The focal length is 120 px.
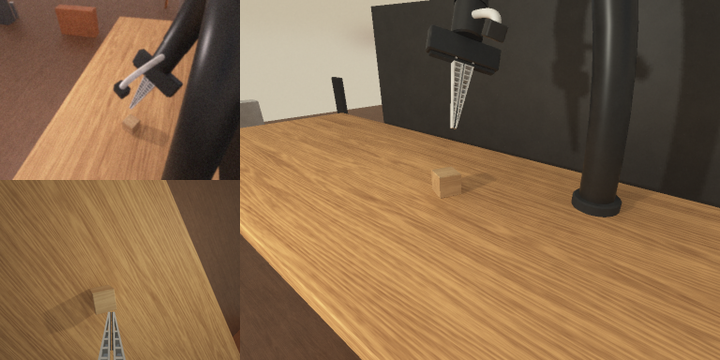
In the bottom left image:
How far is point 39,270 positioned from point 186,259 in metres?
0.388

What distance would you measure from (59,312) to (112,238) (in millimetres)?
206

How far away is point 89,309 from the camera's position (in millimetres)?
286

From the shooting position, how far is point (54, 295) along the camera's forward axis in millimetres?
258

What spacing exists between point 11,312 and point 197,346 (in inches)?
21.27

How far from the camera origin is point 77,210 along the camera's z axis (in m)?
0.262

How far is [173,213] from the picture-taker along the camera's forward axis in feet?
1.142

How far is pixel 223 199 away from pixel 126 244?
1.724m

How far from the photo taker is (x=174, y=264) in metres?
0.362

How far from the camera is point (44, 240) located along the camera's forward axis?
0.244m

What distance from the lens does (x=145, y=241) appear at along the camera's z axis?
0.325m

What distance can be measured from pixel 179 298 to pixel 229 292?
1.683 meters

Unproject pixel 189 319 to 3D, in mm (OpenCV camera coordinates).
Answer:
(215, 155, 398)

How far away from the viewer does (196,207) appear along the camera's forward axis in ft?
4.292

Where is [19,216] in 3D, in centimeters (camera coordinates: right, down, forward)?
(-19.4, -10.2, 22.6)

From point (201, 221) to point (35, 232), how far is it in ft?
5.129

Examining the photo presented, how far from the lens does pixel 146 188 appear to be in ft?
1.035

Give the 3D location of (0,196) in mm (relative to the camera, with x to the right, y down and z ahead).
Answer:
(-220, -135, 214)
